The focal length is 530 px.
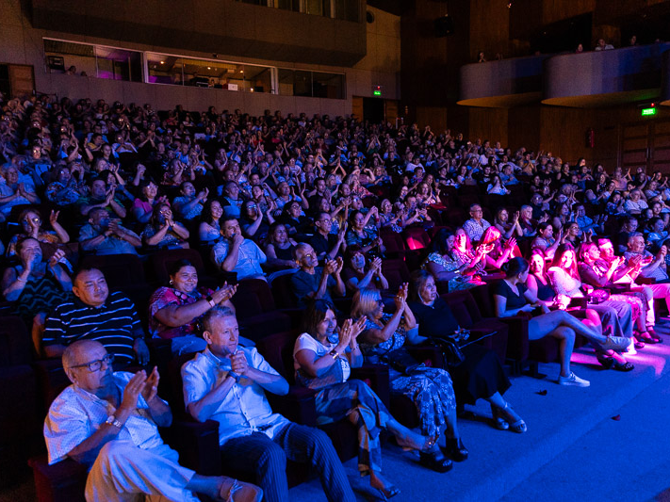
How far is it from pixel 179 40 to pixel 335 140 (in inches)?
144

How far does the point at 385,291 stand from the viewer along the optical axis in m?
3.44

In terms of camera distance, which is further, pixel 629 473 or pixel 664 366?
pixel 664 366

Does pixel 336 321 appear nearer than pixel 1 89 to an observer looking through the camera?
Yes

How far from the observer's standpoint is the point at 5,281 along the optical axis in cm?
259

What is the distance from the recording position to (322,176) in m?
6.38

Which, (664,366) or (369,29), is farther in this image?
(369,29)

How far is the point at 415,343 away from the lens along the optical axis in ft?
9.04

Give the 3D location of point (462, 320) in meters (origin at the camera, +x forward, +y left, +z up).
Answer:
(3.27, -0.78, -0.43)

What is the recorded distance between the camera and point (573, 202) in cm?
679

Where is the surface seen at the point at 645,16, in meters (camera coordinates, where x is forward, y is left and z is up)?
(10.90, -6.34, 4.80)

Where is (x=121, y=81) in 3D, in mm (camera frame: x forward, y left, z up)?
(10090, 4052, 3213)

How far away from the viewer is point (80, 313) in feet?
7.24

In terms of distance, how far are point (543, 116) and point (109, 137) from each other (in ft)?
30.7

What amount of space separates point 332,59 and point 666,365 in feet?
33.6

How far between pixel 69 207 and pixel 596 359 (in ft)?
13.0

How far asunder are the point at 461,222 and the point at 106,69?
768cm

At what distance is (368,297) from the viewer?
8.46ft

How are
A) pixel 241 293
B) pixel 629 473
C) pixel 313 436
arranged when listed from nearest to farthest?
1. pixel 313 436
2. pixel 629 473
3. pixel 241 293

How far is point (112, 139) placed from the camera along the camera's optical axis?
21.8 feet

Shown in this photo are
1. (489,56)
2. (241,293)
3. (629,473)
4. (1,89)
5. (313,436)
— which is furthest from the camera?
(489,56)

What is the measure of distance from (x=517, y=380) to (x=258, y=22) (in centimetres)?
947

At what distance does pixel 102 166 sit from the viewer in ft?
16.0
